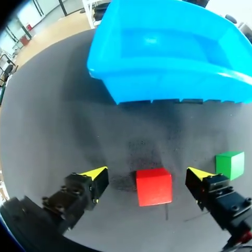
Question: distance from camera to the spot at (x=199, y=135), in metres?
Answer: 0.106

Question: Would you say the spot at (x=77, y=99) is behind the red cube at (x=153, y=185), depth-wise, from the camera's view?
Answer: Yes.

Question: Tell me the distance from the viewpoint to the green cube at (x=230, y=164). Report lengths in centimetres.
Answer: 7.2

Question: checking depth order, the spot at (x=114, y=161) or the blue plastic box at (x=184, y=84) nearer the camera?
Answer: blue plastic box at (x=184, y=84)

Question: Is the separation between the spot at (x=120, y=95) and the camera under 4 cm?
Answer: No.

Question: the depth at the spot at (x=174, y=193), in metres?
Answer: 0.098

